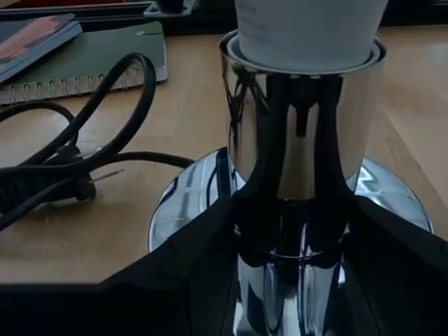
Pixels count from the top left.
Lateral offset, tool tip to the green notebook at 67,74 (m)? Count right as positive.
-0.188
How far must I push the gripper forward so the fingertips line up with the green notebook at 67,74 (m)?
0.211
